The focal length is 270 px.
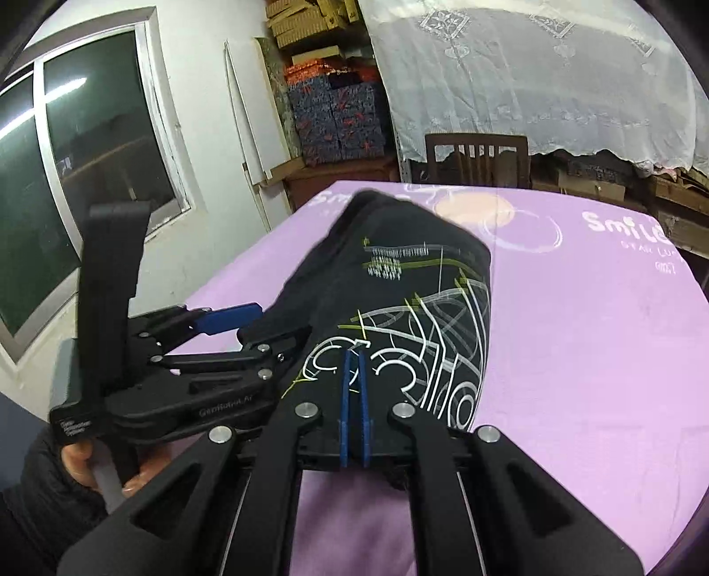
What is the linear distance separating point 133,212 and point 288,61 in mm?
1662

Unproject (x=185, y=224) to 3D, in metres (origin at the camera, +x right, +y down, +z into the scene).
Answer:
(-0.729, -0.295, 1.022)

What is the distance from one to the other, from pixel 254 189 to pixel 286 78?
27.67 inches

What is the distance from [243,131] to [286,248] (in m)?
1.04

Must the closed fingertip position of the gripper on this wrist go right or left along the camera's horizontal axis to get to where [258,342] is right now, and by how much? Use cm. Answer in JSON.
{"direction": "left", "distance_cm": 5.7}

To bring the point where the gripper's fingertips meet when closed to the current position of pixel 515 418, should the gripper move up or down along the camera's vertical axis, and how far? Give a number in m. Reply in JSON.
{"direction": "down", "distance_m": 0.066}

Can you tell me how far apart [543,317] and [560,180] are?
0.99 metres

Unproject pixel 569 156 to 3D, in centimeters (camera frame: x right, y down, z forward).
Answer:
(86.4, -53.6, 72.5)

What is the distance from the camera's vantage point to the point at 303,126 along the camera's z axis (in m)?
1.32

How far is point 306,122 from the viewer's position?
4.255ft

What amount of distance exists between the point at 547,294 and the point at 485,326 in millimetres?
181

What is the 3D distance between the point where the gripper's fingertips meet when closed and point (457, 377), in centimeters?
5.6

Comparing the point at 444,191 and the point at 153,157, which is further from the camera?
the point at 153,157

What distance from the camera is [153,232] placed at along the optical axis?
96.0 cm

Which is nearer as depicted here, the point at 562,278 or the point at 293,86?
the point at 562,278

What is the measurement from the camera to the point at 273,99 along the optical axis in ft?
3.82

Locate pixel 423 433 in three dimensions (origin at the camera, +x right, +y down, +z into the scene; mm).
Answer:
(21, 41, 69)

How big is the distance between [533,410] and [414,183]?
1212mm

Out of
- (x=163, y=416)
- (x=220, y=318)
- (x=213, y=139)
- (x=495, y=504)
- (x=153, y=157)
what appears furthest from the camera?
(x=213, y=139)

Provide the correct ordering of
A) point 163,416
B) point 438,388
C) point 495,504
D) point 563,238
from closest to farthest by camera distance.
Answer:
point 495,504 < point 163,416 < point 438,388 < point 563,238

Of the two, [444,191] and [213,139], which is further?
[213,139]

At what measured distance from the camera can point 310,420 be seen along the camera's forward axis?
0.08m

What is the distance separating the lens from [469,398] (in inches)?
5.18

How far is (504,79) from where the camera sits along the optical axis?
2.111 feet

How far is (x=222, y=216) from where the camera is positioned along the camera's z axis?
1173mm

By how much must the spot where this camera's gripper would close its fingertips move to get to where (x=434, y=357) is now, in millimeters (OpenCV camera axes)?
(41, -3, 5)

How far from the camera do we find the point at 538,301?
26.3cm
